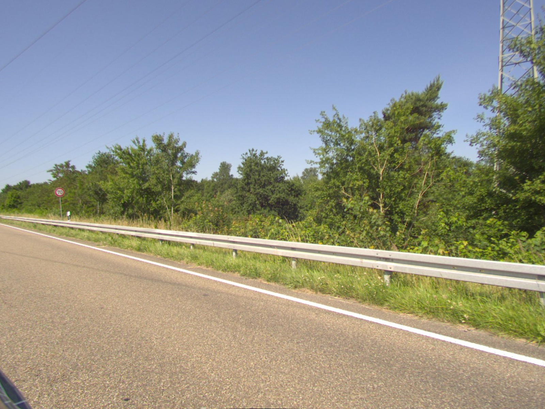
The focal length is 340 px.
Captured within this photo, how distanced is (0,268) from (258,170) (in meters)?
29.2

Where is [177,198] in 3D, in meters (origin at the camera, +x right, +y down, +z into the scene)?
(-6.33, -0.39, 22.59)

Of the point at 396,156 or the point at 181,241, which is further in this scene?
the point at 396,156

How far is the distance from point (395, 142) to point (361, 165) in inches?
63.4

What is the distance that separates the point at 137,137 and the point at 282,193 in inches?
633

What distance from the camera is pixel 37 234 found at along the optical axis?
800 inches

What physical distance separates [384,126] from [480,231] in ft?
18.4

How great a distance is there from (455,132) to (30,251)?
15952 millimetres

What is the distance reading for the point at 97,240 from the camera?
14.5 m

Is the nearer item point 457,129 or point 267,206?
point 457,129

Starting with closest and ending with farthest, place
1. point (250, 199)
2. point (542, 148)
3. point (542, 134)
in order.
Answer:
point (542, 134) → point (542, 148) → point (250, 199)

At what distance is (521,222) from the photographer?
35.6 feet

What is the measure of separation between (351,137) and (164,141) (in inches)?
542

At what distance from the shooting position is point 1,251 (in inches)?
468

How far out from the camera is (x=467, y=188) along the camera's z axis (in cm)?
1084

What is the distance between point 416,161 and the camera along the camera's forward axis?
13.6 m

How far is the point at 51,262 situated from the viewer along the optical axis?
921cm

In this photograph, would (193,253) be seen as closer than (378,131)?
Yes

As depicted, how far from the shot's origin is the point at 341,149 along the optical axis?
12.6 metres

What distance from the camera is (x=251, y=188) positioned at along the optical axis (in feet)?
126

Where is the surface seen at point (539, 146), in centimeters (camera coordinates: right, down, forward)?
(684, -144, 895)

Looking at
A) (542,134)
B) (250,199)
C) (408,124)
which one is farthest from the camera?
(250,199)

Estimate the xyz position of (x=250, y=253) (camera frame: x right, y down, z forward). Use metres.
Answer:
(-0.60, 1.29, 9.25)
